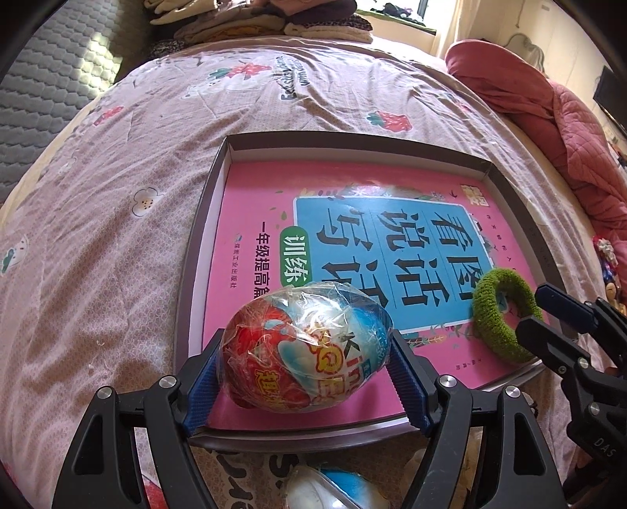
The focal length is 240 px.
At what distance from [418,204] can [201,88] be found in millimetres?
374

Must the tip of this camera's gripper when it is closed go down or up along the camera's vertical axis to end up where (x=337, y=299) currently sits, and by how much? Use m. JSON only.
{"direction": "up", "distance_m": 0.023}

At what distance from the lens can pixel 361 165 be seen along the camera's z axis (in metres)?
0.213

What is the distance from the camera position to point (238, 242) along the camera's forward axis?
162 mm

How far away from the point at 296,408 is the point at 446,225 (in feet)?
0.624

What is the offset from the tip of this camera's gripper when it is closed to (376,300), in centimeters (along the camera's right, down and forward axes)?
(4.2, -1.5, 1.7)

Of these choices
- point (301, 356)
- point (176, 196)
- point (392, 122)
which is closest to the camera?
point (301, 356)

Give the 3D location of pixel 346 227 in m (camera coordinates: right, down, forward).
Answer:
(0.027, -0.031, 0.175)

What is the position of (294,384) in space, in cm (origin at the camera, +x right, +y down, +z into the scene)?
(-0.5, 3.7, 7.1)

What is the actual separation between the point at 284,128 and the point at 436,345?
25.7 cm

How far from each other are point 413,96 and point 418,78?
6.30 inches

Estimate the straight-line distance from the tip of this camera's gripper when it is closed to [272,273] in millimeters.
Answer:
45

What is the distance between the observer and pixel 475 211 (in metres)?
0.201

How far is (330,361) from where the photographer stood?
0.237 feet

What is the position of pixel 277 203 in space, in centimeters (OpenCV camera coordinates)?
(-2.5, -5.1, 18.3)

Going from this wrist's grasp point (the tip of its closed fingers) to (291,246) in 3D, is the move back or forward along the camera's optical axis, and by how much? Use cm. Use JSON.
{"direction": "forward", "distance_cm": 3.4}

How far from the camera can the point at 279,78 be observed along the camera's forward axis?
31.0 cm

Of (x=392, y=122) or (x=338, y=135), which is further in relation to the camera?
(x=392, y=122)

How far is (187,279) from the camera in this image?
120mm

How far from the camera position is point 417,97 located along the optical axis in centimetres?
33.4

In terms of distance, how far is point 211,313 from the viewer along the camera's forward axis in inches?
5.29

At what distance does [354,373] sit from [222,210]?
152mm

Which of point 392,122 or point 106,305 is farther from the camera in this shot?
point 392,122

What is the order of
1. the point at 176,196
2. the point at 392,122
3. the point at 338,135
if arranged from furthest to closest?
the point at 392,122, the point at 338,135, the point at 176,196

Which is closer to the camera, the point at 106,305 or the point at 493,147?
the point at 106,305

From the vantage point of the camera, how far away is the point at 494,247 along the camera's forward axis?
0.181 meters

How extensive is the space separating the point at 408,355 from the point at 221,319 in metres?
0.103
